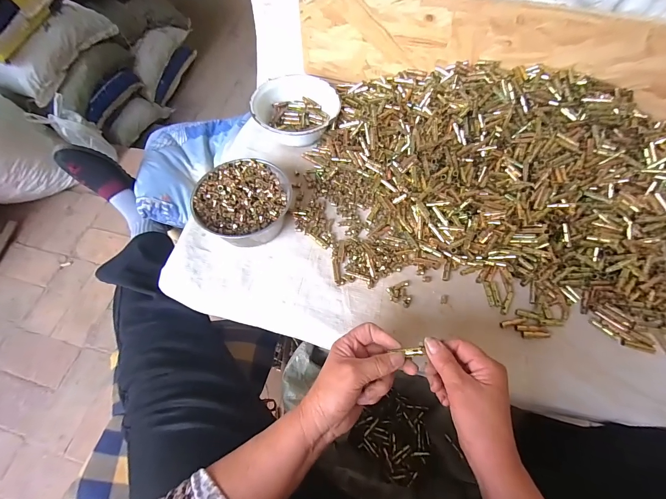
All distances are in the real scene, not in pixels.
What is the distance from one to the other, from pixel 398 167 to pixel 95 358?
957mm

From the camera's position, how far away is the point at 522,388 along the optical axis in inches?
17.23

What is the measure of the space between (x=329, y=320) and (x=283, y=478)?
0.676 feet

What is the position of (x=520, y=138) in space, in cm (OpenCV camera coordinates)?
(35.2, -20.8, 58.6)

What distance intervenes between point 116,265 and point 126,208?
15.8 cm

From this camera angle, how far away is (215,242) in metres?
0.55

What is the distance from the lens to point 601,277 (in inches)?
18.92

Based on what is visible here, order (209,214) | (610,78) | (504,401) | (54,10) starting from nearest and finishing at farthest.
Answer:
1. (504,401)
2. (209,214)
3. (610,78)
4. (54,10)

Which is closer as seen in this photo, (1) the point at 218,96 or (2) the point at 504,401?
(2) the point at 504,401

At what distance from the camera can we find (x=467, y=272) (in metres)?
0.51

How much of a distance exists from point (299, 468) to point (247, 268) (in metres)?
0.29

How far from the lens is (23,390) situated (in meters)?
0.82

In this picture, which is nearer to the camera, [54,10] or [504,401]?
[504,401]

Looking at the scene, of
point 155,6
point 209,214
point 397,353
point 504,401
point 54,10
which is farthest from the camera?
point 155,6

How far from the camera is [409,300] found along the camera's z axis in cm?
47.7

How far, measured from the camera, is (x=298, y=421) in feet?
1.08

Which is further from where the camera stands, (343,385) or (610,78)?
(610,78)

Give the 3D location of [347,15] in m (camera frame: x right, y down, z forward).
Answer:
(0.027, -0.450, 0.601)

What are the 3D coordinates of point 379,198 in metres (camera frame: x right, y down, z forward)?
(0.087, -0.095, 0.575)

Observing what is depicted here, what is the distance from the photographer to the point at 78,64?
116.5 centimetres

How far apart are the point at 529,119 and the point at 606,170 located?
155mm

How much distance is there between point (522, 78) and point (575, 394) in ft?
1.76

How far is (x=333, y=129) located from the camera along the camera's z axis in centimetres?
63.0
